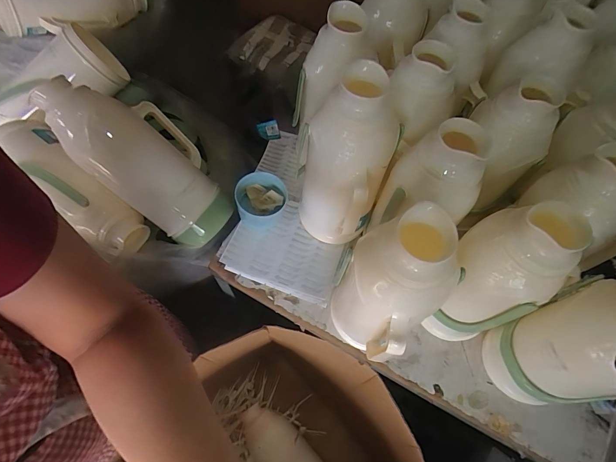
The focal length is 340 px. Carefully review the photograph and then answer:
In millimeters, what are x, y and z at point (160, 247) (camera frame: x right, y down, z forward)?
(-321, 37, 750)

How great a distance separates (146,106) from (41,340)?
1.925ft

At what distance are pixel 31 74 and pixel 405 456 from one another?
1.213 m

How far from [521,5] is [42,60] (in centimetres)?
102.6

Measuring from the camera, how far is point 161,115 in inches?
29.38

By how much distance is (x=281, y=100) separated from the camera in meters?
1.469

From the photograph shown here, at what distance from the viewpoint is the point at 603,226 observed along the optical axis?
1.612 ft

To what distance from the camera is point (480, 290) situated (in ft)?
1.734

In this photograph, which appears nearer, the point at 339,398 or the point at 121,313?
the point at 121,313

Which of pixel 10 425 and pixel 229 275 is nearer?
pixel 10 425

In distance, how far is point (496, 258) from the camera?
480mm

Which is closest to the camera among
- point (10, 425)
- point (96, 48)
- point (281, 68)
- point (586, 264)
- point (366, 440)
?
point (10, 425)

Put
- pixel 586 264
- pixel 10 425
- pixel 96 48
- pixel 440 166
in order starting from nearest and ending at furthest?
pixel 10 425
pixel 440 166
pixel 586 264
pixel 96 48

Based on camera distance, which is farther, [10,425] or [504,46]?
[504,46]

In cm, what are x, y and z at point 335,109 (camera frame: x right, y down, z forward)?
(4.0, -17.9, 50.7)

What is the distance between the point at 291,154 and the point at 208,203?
0.287m

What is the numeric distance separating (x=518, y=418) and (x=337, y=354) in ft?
1.324

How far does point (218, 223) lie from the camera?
783 mm

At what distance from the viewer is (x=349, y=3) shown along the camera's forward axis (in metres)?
0.597

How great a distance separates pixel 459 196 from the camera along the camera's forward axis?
0.488 meters

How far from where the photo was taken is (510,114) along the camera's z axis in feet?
1.766

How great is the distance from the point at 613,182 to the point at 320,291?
1.646ft

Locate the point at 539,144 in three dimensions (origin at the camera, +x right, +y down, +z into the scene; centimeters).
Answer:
(38.1, -14.3, 55.4)
